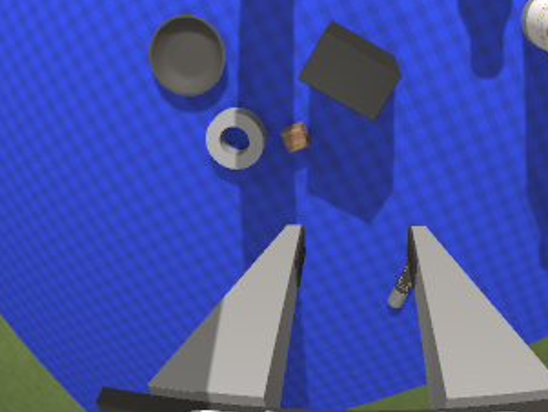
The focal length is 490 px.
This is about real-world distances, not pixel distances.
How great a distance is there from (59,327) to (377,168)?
54.9cm

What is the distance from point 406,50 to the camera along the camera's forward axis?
44.8cm

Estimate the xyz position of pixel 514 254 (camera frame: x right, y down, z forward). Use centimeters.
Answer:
(27.9, 6.3, 52.9)

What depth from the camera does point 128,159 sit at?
55.8 centimetres

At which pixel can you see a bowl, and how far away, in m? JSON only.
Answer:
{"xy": [186, 55], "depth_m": 0.487}

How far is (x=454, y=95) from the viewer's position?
0.460 m

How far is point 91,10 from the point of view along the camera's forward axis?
486 mm

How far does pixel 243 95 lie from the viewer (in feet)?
1.639

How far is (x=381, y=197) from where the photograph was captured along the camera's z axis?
524 millimetres

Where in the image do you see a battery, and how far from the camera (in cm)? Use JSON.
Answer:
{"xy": [401, 288], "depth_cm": 55.3}

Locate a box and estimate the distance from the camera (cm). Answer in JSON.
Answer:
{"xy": [352, 72], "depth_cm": 37.2}

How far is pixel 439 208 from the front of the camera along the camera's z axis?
1.701ft

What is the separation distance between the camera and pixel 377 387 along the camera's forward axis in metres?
0.659

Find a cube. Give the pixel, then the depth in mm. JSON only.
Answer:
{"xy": [295, 137], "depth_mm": 487}

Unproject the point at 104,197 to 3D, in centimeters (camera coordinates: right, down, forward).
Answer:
(-21.0, -0.6, 58.9)
